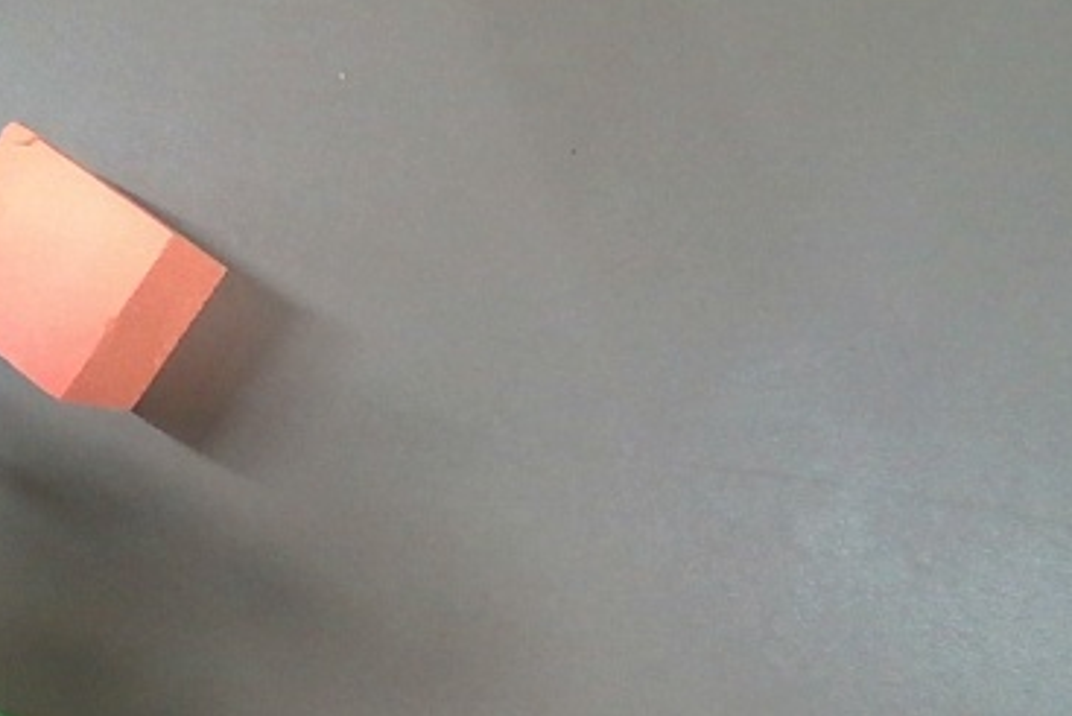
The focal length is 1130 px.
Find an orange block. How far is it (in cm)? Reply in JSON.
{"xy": [45, 264], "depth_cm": 32.6}
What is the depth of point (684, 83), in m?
0.363
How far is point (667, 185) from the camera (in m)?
0.363
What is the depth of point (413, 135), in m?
0.374
